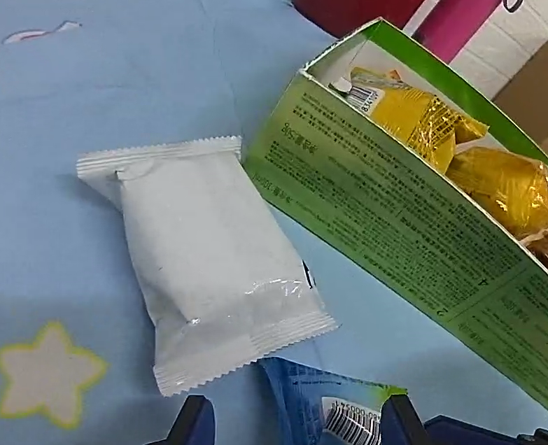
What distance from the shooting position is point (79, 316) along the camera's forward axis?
0.140 metres

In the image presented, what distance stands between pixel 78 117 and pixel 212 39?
0.520 feet

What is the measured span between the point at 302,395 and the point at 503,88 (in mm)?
872

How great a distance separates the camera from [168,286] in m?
0.134

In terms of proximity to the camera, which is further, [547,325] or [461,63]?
[461,63]

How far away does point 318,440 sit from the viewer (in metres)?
0.128

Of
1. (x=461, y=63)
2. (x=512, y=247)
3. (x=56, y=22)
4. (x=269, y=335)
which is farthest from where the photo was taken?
(x=461, y=63)

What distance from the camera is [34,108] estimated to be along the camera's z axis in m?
0.195

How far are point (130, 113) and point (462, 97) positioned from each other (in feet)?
0.888

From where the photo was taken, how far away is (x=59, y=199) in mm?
167

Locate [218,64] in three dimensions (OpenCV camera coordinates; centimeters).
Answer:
(-4.1, -11.7, 29.9)

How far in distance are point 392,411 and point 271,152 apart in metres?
0.136

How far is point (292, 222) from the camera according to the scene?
220mm

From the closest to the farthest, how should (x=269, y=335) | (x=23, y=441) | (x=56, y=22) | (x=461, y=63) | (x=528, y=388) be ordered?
(x=23, y=441) → (x=269, y=335) → (x=528, y=388) → (x=56, y=22) → (x=461, y=63)

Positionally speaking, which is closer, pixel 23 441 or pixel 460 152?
pixel 23 441

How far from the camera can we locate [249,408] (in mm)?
146

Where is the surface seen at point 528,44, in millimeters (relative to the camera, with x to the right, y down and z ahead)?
(486, -376, 695)

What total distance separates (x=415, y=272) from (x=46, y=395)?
0.574ft

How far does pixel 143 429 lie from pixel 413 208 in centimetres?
14.5

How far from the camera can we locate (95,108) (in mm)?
214

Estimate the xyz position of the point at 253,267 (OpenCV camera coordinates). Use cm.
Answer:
(-0.7, 1.6, 15.0)

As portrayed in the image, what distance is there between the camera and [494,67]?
73.6 centimetres

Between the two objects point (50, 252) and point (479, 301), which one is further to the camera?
point (479, 301)
